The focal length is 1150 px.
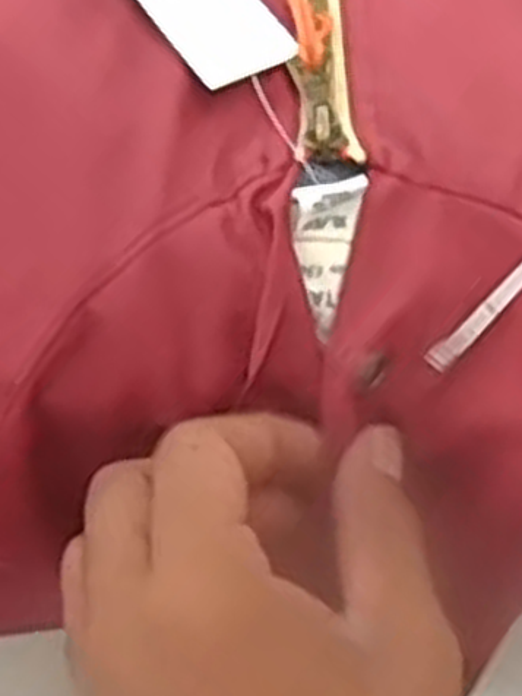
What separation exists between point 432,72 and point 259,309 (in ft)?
0.271

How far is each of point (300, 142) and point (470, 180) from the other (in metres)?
0.047

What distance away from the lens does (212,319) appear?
30.1 centimetres

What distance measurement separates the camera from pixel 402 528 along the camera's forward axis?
0.293 m

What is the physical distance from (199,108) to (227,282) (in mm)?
48

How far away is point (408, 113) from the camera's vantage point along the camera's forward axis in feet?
1.020

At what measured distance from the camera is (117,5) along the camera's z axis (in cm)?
30.9

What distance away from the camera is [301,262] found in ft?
0.994

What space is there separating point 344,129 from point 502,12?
64 mm

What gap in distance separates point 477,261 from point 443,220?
14mm

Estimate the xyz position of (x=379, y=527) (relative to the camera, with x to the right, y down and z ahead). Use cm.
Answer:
(2.9, 4.3, 29.1)

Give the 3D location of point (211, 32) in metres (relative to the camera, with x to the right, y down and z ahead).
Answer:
(-0.014, -0.086, 0.310)

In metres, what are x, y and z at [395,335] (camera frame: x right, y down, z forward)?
(0.036, -0.003, 0.308)

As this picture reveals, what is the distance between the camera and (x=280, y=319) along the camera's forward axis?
30.4 centimetres

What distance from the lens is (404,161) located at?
1.010ft

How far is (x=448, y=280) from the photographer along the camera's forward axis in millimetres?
307

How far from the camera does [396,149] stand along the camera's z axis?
0.308m

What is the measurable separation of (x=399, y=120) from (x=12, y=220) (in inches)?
4.21
